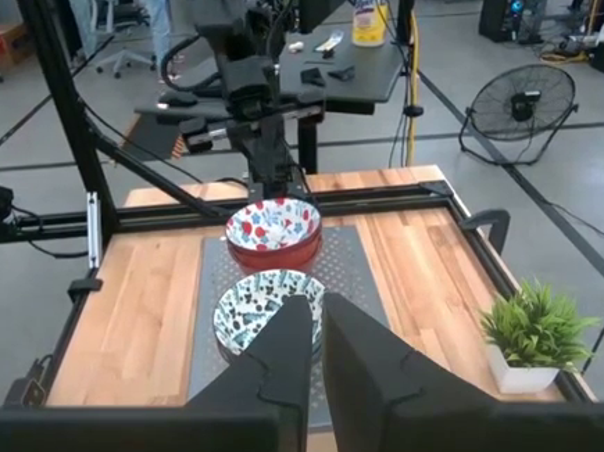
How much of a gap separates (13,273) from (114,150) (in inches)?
67.26

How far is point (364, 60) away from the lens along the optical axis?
137.5cm

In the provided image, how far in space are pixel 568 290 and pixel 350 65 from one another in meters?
1.382

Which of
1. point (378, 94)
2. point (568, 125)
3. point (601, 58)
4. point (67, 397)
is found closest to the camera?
point (67, 397)

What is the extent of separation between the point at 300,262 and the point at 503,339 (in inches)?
11.01

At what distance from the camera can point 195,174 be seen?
2.832 metres

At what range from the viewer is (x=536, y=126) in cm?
273.6

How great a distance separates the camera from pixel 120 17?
4421 millimetres

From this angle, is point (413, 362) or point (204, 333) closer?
point (413, 362)

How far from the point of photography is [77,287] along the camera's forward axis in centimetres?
80.9

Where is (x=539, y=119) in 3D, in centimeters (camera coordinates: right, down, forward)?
(139.5, -62.5, 274.6)

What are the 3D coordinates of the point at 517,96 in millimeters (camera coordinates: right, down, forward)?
(1216, -735, 2638)

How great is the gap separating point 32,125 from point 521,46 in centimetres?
469.1

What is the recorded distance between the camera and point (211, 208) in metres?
0.947

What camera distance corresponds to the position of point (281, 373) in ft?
0.215

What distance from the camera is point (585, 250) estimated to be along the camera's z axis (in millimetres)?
2168

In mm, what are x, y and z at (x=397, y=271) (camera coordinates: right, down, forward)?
(171, 82, 825)

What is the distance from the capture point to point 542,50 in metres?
4.463

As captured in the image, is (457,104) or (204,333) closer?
(204,333)

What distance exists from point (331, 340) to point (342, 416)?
0.014 m

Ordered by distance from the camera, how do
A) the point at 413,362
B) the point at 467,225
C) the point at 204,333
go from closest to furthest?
the point at 413,362 < the point at 204,333 < the point at 467,225

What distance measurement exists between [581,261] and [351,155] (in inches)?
54.67

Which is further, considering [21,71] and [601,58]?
[21,71]
